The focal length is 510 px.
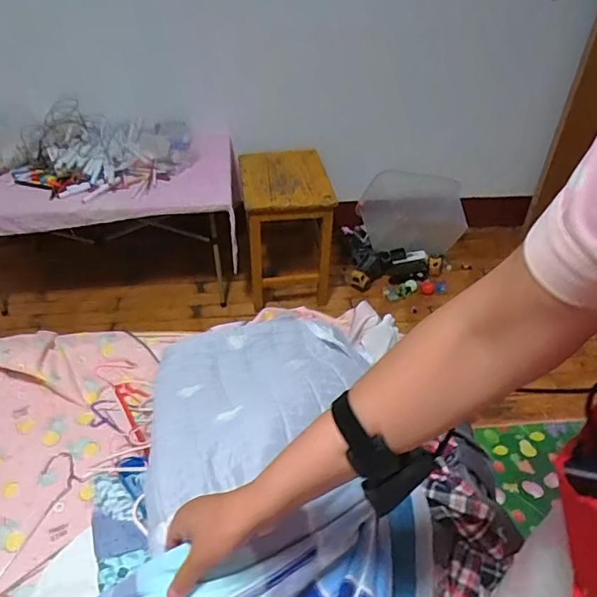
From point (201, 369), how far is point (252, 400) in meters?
0.216

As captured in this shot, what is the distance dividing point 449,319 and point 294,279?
155.3 centimetres

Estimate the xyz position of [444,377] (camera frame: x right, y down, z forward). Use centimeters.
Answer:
(11.4, 6.2, 39.7)

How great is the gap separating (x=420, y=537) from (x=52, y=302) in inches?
62.93

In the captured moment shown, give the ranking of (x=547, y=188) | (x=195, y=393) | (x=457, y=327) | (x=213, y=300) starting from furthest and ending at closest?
(x=547, y=188)
(x=213, y=300)
(x=195, y=393)
(x=457, y=327)

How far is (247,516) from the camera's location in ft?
1.425

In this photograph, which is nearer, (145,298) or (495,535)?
(495,535)

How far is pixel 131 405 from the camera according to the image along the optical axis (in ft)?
3.318

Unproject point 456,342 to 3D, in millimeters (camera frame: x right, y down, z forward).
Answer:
(123, 34, 393)

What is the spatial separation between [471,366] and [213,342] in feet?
2.340

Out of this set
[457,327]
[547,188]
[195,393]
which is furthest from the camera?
[547,188]

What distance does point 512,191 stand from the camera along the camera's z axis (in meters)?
2.218

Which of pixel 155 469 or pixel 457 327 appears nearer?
pixel 457 327

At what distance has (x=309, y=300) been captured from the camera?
202.5 centimetres

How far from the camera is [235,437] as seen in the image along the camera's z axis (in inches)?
27.05

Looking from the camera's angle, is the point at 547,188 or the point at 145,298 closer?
the point at 145,298

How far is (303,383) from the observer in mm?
824

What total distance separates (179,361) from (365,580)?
55.0 centimetres

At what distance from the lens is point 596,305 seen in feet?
1.067

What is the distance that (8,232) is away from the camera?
58.52 inches

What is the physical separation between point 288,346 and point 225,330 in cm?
14.9

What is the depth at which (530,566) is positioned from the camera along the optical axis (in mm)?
659

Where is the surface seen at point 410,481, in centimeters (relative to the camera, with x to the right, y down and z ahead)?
(9.9, 16.3, 44.9)
